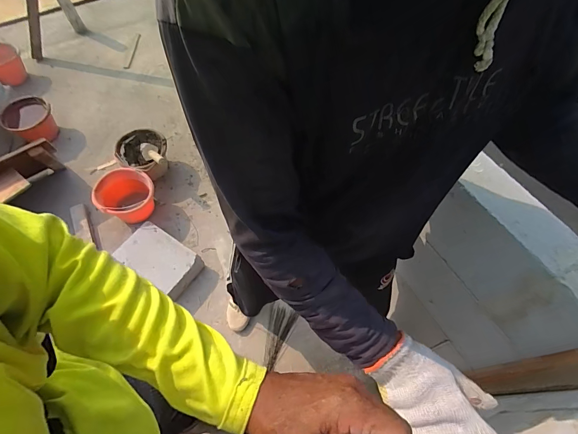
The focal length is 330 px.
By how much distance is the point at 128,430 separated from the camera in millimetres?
405

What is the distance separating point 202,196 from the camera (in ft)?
5.40

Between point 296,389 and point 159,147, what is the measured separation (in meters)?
1.66

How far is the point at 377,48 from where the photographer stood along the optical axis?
239 millimetres

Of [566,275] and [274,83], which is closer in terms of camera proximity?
[274,83]

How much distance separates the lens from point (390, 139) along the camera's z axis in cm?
31.9

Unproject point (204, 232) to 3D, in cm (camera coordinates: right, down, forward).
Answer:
(-39.8, 7.3, 153.4)

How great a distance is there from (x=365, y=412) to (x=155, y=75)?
102.51 inches

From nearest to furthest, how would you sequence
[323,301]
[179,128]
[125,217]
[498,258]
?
[323,301], [498,258], [125,217], [179,128]

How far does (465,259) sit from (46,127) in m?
2.27

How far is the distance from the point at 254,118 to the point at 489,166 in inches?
20.73

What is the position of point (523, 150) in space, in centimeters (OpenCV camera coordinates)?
(29.5, -8.4, 41.0)

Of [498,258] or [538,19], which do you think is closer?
[538,19]

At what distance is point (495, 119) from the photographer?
355mm

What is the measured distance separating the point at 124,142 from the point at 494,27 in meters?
1.73

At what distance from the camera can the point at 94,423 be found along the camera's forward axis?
37.1 cm

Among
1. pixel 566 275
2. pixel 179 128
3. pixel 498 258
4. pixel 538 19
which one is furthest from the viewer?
pixel 179 128

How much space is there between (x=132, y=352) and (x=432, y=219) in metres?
0.64

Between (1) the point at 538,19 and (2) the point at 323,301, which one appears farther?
(2) the point at 323,301

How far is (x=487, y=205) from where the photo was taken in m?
0.57

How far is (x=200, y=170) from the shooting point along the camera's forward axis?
173.1 cm

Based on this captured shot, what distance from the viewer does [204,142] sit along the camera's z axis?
28.0 centimetres

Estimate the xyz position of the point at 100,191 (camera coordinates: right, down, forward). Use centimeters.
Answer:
(-88.2, -11.7, 152.8)
